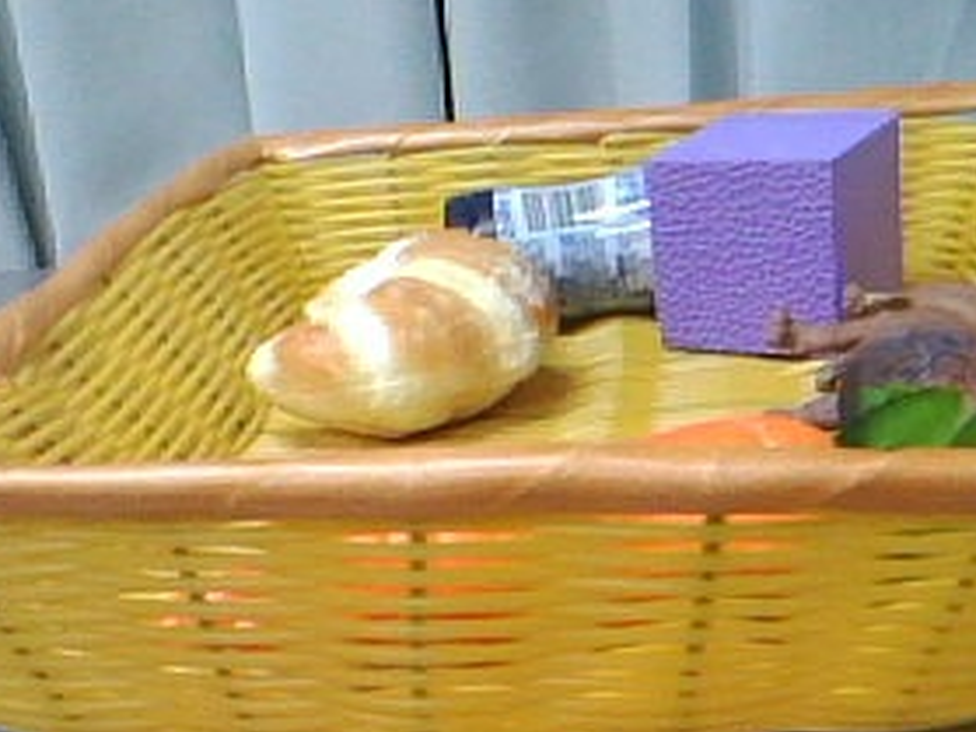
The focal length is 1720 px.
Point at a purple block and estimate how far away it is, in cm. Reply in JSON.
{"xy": [778, 201], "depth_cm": 50.0}
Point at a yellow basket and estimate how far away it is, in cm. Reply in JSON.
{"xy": [47, 516], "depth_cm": 26.7}
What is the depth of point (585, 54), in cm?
73.3
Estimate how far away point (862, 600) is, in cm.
26.4
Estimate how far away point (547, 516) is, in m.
0.26
